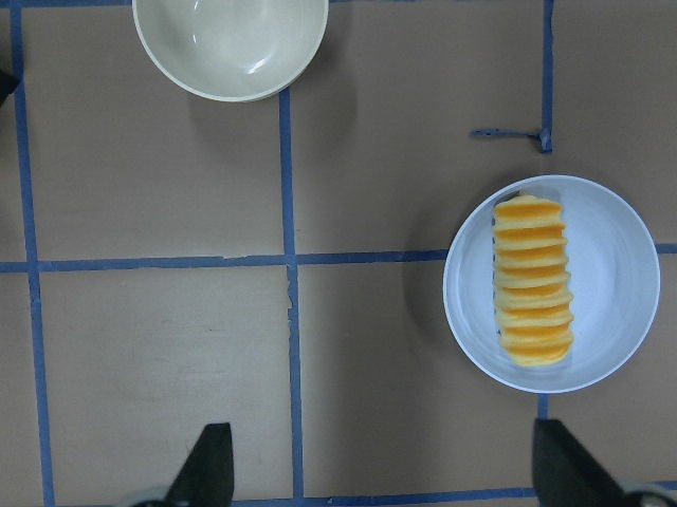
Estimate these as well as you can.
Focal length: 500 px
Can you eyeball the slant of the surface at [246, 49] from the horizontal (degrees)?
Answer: 1°
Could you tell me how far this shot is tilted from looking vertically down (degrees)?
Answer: 6°
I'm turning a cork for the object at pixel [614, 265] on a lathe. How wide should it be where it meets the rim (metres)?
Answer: 0.18 m
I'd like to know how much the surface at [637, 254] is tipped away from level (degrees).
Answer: 47°
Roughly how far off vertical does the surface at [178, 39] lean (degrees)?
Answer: 31°
